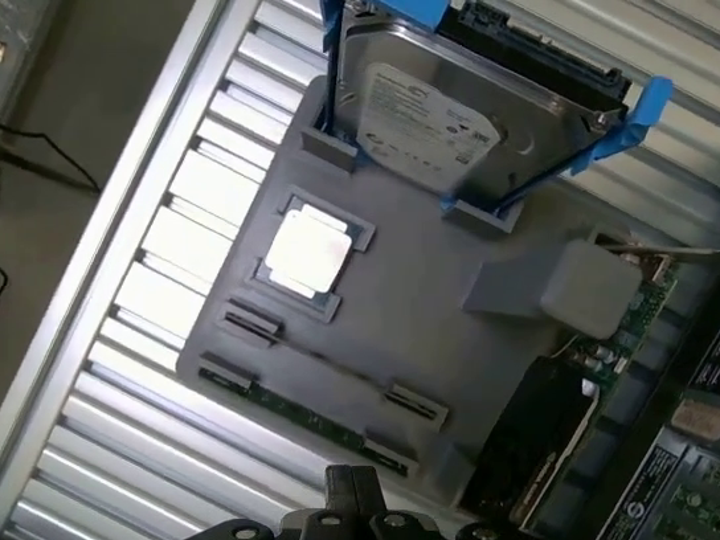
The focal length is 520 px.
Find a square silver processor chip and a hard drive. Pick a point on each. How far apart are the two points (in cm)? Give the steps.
Square silver processor chip: at (309, 250), depth ≈ 30.8 cm
Hard drive: at (445, 111), depth ≈ 20.8 cm
Offset across the image ≈ 6.9 cm
Depth offset = 30.8 − 20.8 = 10.0 cm
Total distance = √(offset across the image² + depth offset²) = √(6.9² + 10.0²) = 12.1 cm
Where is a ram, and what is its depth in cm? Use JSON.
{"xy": [301, 412], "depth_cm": 31.9}
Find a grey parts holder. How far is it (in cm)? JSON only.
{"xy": [420, 310], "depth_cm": 32.1}
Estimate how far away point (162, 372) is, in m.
0.339
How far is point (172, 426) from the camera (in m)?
0.341
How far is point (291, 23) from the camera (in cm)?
32.5
